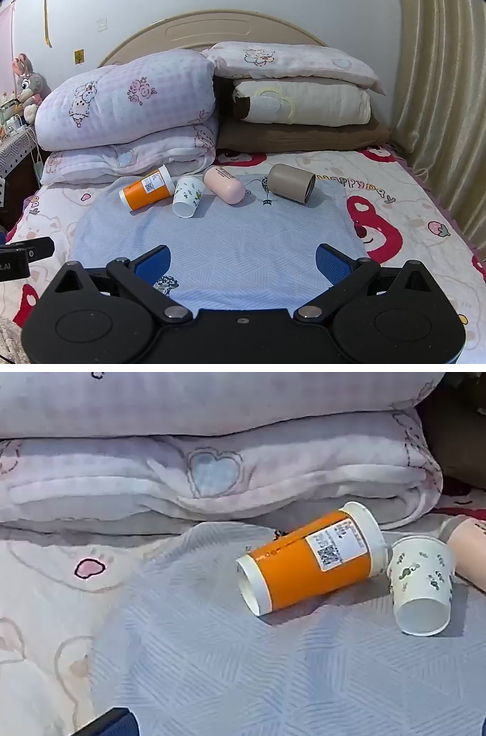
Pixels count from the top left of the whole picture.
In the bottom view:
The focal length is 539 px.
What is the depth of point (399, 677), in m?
0.464
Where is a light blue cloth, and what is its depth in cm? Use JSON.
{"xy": [313, 691], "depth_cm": 44.8}
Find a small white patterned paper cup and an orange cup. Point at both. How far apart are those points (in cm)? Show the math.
Small white patterned paper cup: at (421, 585), depth ~ 48.6 cm
Orange cup: at (309, 563), depth ~ 50.4 cm
Difference in the image plane ~ 10.4 cm
Depth difference = 50.4 - 48.6 = 1.8 cm
Distance = sqrt(difference in the image plane**2 + depth difference**2) = sqrt(10.4**2 + 1.8**2) = 10.6 cm
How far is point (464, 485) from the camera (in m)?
0.783
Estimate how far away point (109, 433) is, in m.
0.584
